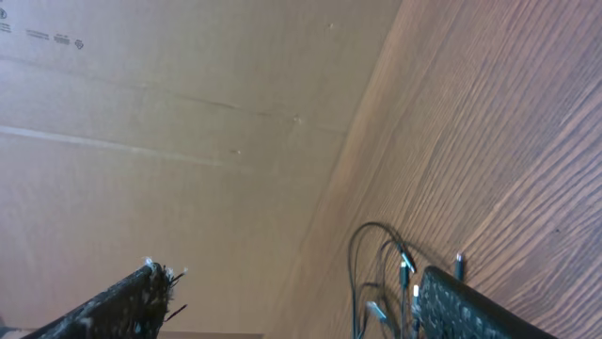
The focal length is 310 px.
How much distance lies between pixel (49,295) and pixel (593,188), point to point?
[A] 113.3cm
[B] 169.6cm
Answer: A
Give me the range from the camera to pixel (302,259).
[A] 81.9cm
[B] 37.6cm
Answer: A
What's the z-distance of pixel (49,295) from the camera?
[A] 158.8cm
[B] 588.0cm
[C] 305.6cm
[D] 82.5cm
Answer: D
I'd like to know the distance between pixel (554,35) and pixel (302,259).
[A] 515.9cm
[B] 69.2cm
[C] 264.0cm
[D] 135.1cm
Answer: B
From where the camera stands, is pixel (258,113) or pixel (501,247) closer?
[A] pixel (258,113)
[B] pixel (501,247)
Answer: B
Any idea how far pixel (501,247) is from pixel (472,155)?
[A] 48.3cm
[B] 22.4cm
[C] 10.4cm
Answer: C
